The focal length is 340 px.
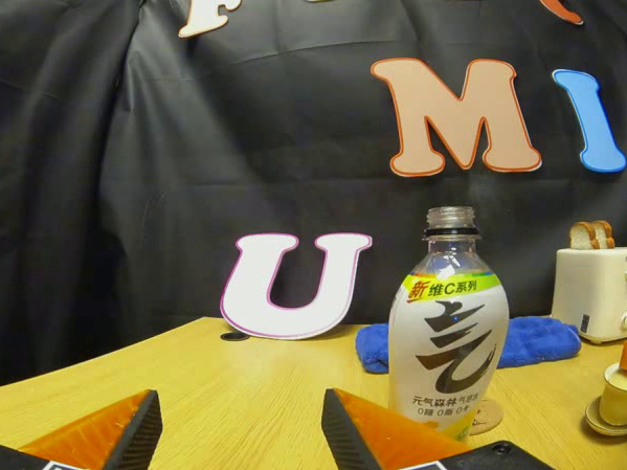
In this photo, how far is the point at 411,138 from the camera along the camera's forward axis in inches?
29.09

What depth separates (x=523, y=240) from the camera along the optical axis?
2.338 ft

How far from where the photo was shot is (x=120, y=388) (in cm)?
35.1

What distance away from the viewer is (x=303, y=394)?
382 millimetres

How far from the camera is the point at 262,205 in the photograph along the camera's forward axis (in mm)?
881

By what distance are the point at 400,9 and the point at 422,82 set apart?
0.311 meters

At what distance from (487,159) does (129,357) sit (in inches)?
35.14

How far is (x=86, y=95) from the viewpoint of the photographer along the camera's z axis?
73.6cm

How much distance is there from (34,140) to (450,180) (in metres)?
1.029

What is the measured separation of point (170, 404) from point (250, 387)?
0.370 feet

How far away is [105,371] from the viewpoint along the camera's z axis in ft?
1.324

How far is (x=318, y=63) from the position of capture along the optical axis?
80.2 cm

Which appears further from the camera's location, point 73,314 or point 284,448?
point 73,314

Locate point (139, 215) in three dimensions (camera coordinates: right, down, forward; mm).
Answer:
(-476, -66, 834)

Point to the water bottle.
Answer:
(449, 326)

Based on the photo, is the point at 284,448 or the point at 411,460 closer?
the point at 411,460

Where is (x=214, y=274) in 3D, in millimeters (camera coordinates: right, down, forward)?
(-268, 123, 873)
